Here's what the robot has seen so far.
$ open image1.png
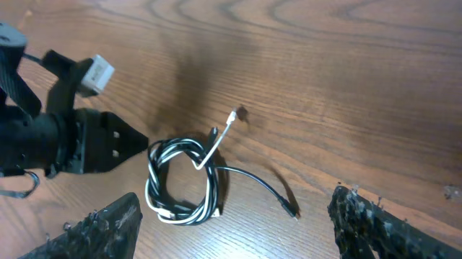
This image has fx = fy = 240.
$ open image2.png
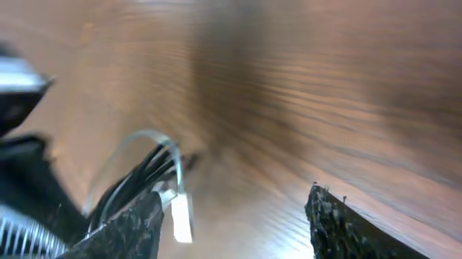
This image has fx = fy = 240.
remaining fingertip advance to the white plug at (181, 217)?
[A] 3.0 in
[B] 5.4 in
B
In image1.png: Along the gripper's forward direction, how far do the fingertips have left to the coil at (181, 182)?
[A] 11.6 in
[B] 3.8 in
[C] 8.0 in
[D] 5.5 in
C
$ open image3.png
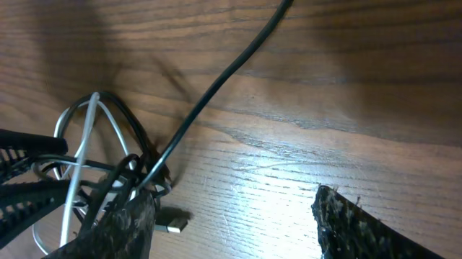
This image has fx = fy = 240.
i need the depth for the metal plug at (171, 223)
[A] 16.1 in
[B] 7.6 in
B
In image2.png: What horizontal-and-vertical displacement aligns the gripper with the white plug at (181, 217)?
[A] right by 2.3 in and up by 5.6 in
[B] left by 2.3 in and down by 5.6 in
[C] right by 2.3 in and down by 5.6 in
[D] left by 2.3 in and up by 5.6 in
B
